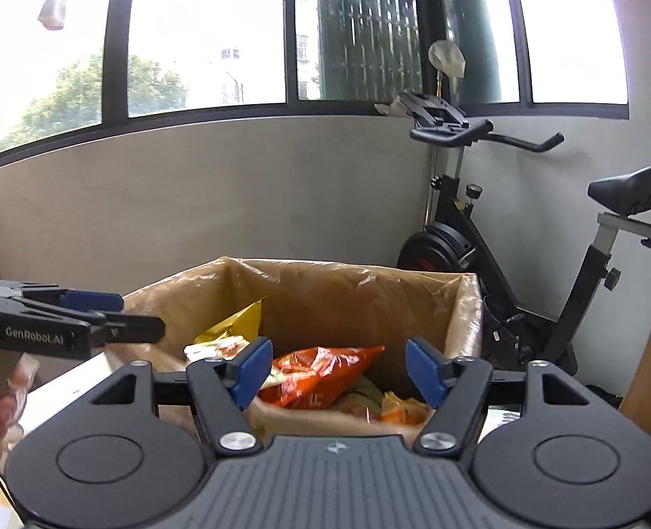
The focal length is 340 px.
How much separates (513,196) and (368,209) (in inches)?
23.17

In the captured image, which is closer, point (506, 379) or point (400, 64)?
point (506, 379)

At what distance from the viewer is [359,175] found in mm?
1334

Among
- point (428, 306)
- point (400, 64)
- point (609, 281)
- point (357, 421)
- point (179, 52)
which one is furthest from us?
point (400, 64)

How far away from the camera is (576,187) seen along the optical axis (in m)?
0.834

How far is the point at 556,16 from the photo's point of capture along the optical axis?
2.607ft

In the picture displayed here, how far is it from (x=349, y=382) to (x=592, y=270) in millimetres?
681

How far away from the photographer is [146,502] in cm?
3.8

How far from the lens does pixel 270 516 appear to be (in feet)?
0.128

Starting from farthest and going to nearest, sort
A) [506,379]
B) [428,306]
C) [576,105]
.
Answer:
[576,105] > [428,306] > [506,379]

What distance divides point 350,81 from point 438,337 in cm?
144.7

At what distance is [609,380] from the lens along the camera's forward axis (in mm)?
738

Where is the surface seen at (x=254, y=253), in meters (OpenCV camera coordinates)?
(-0.265, -0.042, 1.257)

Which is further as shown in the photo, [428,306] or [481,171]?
[481,171]

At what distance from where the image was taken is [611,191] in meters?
0.522

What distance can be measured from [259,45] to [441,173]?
96.0 centimetres

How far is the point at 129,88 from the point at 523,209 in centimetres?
156.2

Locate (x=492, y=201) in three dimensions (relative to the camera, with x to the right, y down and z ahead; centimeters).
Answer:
(65.3, -24.8, 120.8)

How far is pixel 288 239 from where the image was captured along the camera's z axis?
1.295 metres

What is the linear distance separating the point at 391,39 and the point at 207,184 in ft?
3.860

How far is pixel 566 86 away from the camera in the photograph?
0.885 m

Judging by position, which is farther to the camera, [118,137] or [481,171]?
[481,171]

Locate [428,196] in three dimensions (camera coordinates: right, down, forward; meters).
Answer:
(0.463, -0.306, 1.465)
